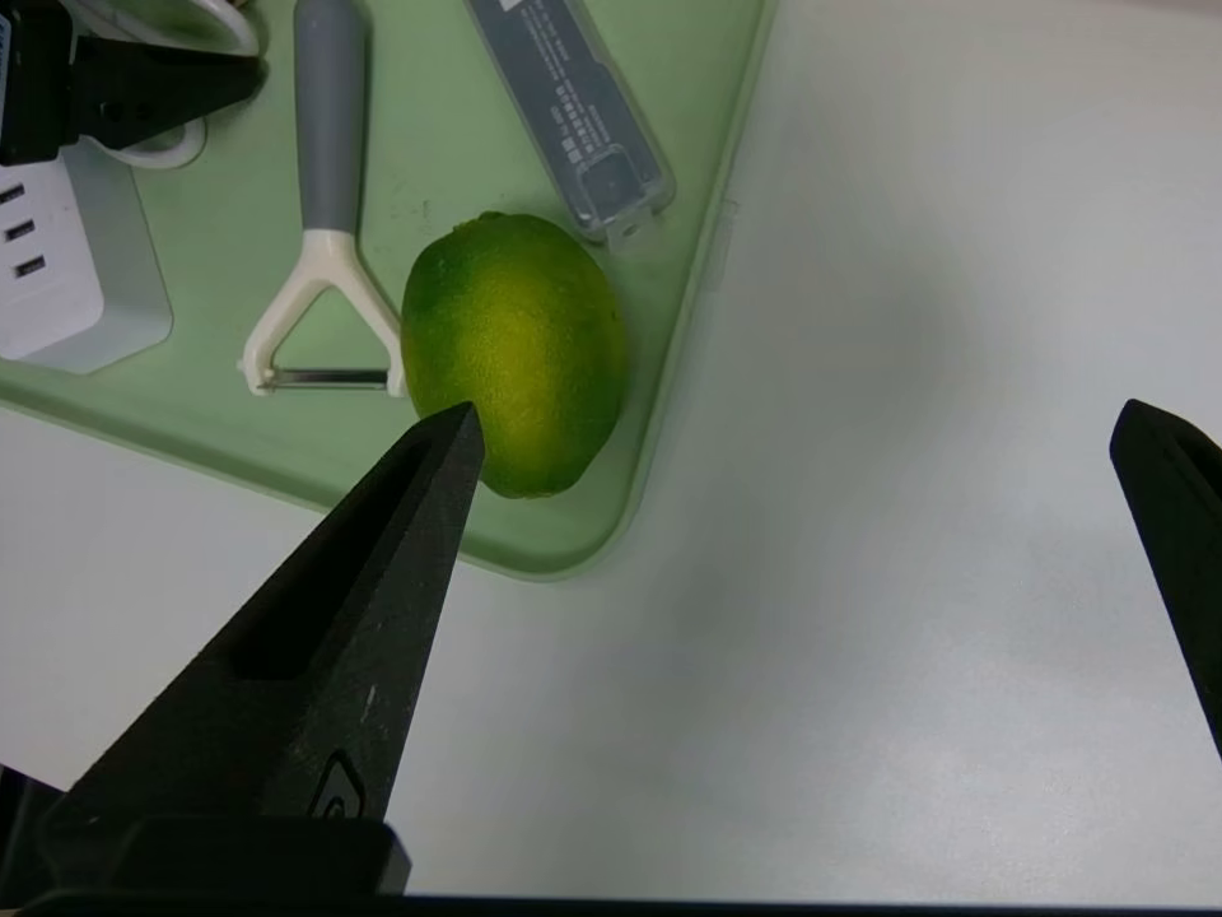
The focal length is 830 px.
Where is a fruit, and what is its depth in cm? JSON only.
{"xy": [509, 313], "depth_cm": 22.4}
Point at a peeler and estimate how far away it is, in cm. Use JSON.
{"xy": [323, 195], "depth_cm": 28.8}
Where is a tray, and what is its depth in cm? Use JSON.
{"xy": [294, 443], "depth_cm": 30.5}
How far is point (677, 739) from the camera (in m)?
0.276
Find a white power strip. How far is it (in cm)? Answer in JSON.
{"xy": [51, 218], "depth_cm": 29.1}
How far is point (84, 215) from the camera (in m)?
0.290
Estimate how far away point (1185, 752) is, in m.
0.246
